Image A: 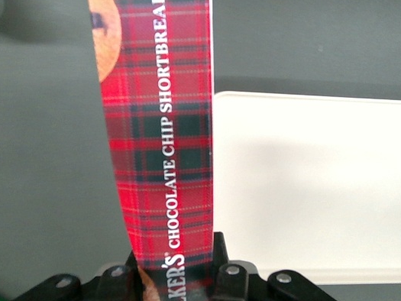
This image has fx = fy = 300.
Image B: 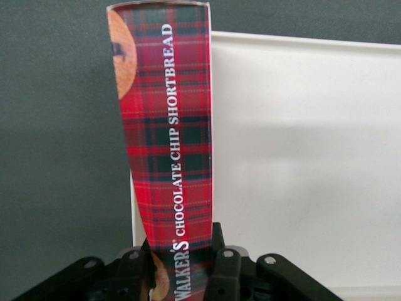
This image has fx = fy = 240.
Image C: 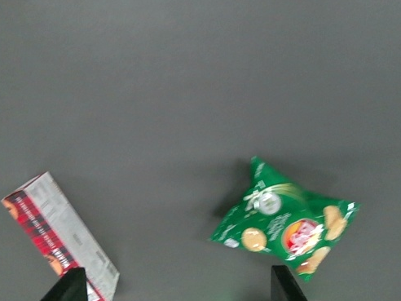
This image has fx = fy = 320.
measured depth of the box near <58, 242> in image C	0.496 m
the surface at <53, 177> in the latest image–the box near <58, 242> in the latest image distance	0.116 m
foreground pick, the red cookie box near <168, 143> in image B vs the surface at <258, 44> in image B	the red cookie box near <168, 143> in image B
